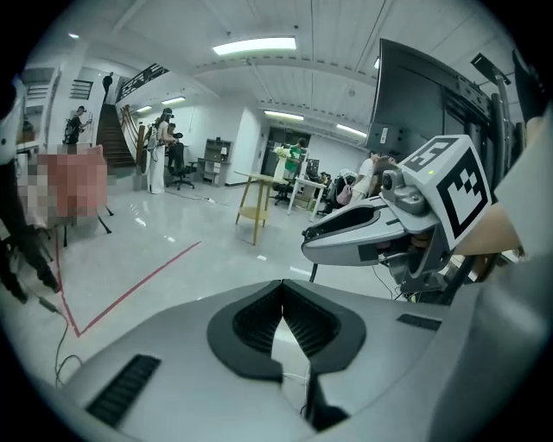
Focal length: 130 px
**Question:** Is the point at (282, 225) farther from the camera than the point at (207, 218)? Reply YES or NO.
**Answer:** YES

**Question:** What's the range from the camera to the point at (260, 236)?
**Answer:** Estimated at 1.59 m.

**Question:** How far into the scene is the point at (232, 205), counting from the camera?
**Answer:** The camera is 2.33 m from the point at (232, 205).

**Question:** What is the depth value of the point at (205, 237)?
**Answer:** 1.27 m.

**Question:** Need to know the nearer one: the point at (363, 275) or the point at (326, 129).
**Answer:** Going with the point at (363, 275).

